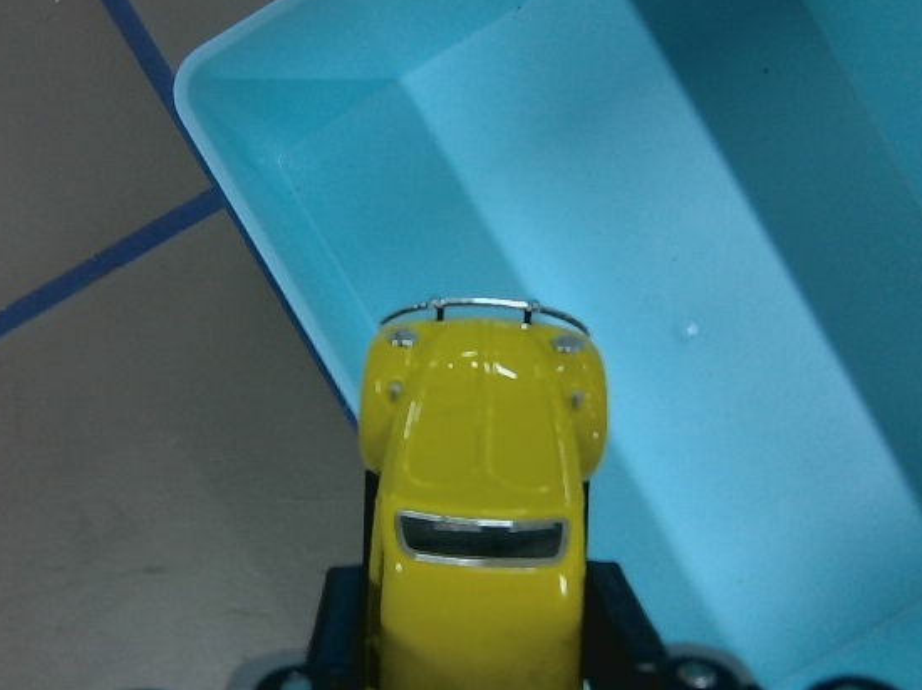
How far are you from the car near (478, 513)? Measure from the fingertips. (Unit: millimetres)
roughly 36mm
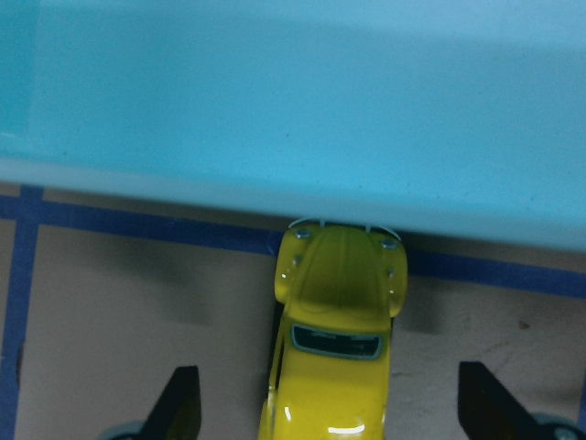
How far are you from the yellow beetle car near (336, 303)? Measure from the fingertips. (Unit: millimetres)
roughly 34mm
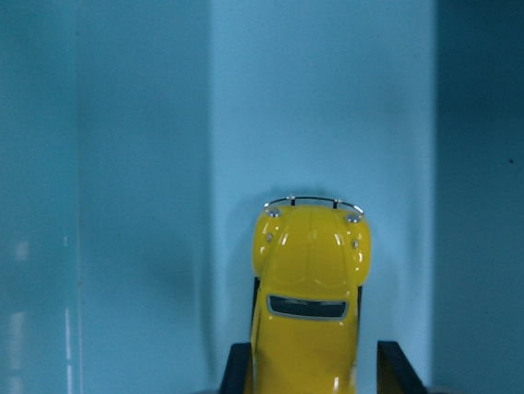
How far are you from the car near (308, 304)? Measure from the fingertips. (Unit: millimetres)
roughly 27mm
